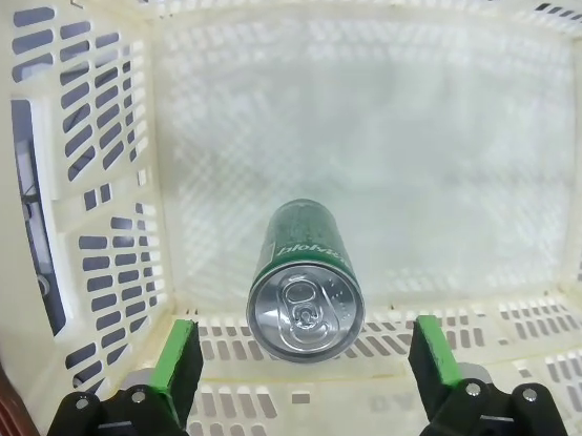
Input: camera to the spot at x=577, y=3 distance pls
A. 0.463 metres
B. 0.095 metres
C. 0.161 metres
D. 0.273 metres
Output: C. 0.161 metres
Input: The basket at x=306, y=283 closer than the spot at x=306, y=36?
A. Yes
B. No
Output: A. Yes
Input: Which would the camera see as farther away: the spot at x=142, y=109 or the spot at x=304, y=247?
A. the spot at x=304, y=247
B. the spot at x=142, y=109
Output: B. the spot at x=142, y=109
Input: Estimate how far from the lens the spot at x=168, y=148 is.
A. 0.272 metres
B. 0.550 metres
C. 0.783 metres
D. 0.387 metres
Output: A. 0.272 metres
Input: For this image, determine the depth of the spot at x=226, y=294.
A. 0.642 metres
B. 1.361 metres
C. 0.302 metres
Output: C. 0.302 metres
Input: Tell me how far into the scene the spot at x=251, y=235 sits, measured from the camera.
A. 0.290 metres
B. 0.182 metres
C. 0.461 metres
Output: A. 0.290 metres
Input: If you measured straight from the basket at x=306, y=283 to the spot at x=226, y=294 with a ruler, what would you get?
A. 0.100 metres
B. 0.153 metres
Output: B. 0.153 metres
